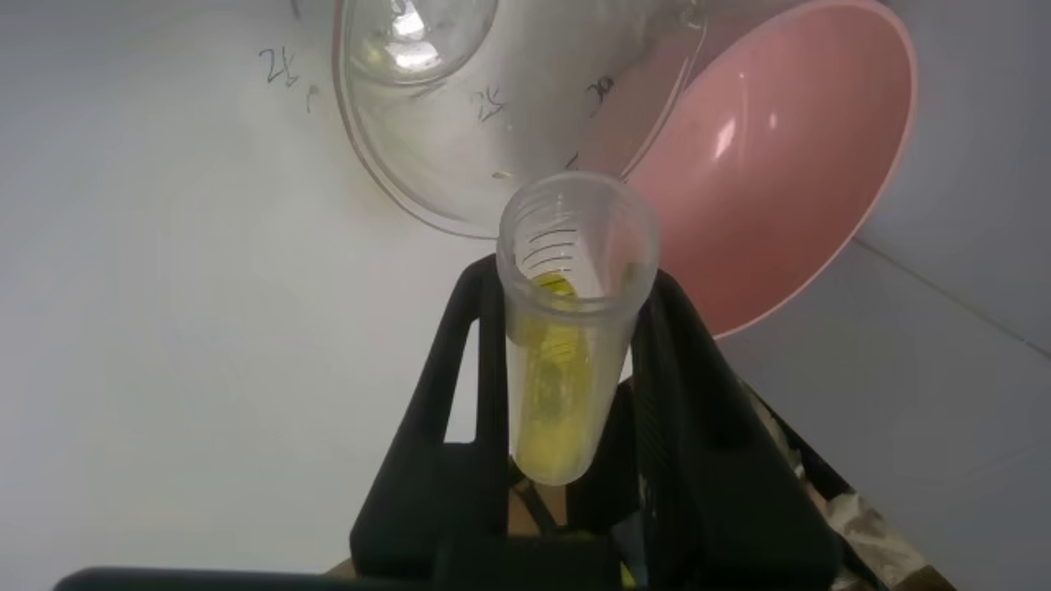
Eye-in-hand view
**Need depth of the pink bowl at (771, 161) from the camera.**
That's 26.9cm.

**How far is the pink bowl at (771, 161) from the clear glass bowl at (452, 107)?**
Roughly 16.3cm in a straight line.

